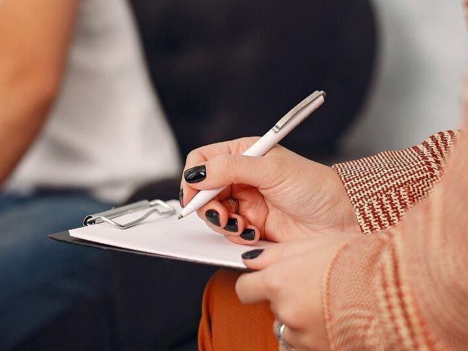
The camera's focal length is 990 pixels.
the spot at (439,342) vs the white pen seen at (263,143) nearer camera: the spot at (439,342)
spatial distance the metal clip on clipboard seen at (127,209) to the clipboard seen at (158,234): 6.5 centimeters
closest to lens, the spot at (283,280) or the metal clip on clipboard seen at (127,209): the spot at (283,280)
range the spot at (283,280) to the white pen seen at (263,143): 13.2 centimeters
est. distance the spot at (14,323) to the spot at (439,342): 69.4 centimeters
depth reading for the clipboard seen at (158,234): 76.0 centimeters
